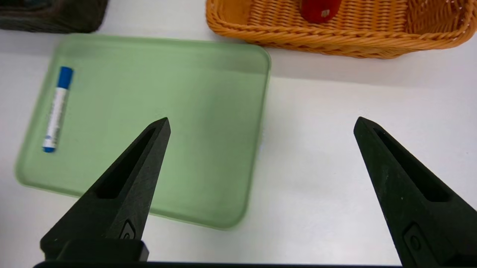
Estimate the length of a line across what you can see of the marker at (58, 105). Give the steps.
True span ≈ 14.5 cm
Edge pixels: (48, 152), (67, 67)
Span in the image = √((67 − 48)² + (152 − 67)²) = 87 px
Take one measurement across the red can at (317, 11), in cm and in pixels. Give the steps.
True span ≈ 5.1 cm
Edge pixels: (300, 11), (337, 11)
Span in the image = 337 − 300 = 37 px
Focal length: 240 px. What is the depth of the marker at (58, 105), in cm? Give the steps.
Depth = focal length × true span ÷ span in the image = 240 × 14.5 ÷ 87 = 40.0 cm
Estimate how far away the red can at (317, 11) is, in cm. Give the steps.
Depth = focal length × true span ÷ span in the image = 240 × 5.1 ÷ 37 = 33.1 cm
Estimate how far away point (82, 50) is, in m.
0.426
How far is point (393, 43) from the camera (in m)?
0.255
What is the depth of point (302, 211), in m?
0.314
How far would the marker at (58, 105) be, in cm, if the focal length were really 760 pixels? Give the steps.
Depth = focal length × true span ÷ span in the image = 760 × 14.5 ÷ 87 = 126.7 cm
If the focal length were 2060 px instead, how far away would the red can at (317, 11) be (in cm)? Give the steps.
Depth = focal length × true span ÷ span in the image = 2060 × 5.1 ÷ 37 = 283.9 cm
